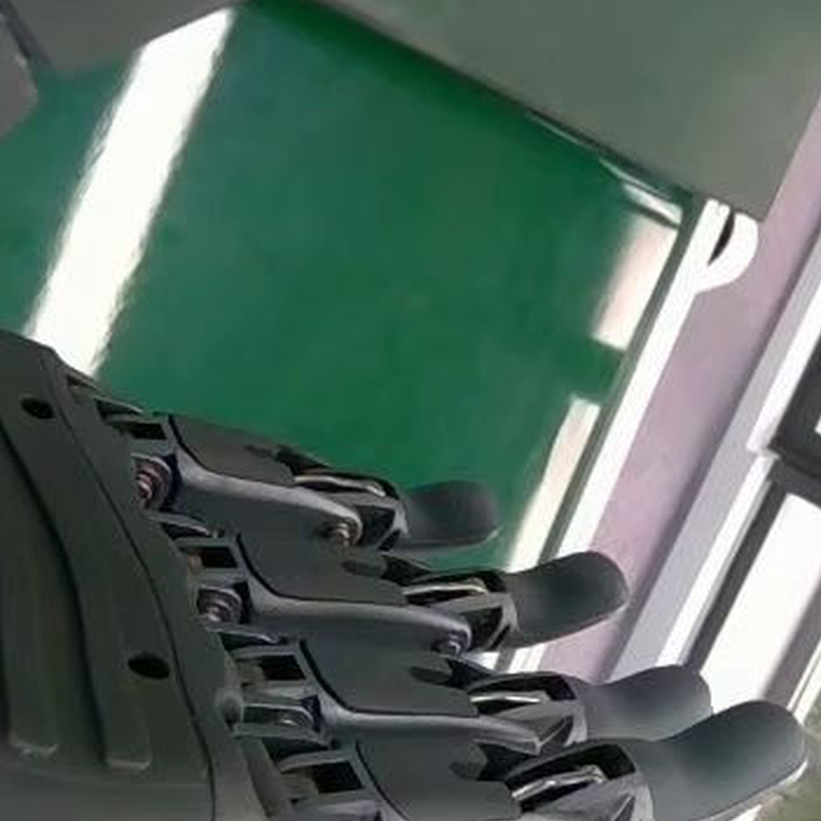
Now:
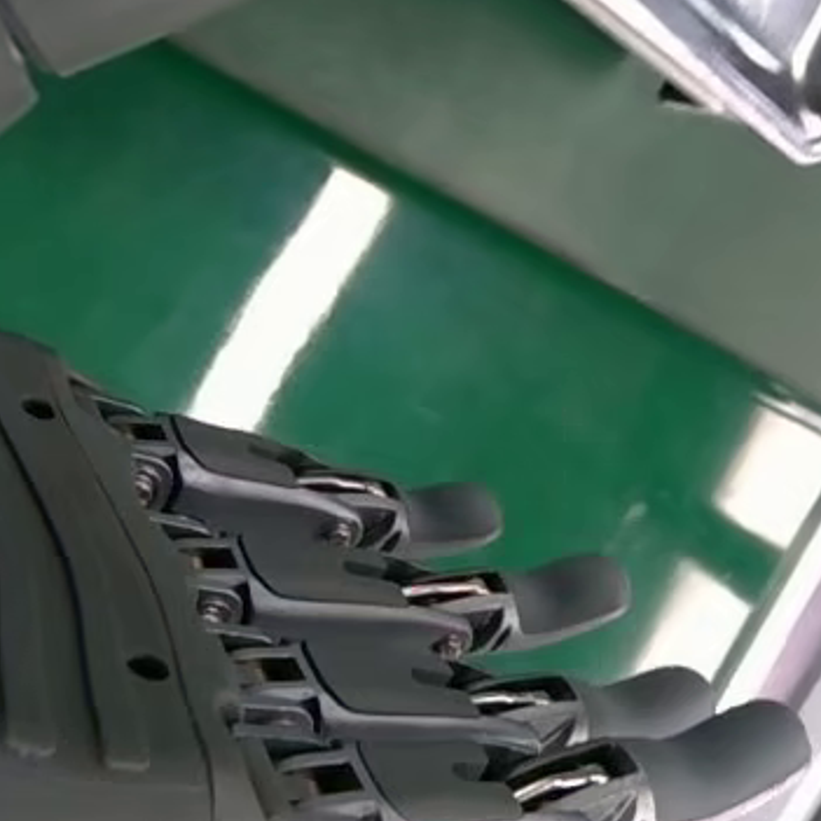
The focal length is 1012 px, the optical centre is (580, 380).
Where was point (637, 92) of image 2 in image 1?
out of view
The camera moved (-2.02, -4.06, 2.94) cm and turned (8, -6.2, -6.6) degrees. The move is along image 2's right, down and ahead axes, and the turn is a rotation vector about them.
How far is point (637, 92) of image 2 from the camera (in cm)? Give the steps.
In image 1: out of view, so can't triangulate
Depth ≈ 34.2 cm
